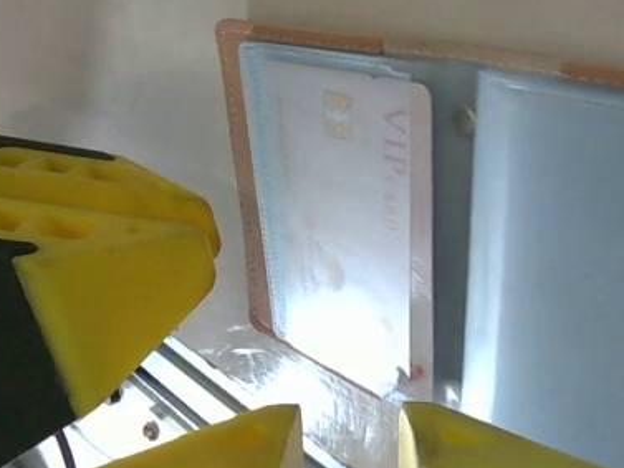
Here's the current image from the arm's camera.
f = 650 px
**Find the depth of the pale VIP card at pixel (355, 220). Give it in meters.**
0.161 meters.

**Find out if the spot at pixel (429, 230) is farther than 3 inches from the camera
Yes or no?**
Yes.

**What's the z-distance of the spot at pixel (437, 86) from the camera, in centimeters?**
13.0 centimeters.

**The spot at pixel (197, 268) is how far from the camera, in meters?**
0.142 meters.

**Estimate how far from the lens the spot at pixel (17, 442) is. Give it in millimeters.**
132 millimeters.

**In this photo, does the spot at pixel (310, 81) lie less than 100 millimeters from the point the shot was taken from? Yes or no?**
No.

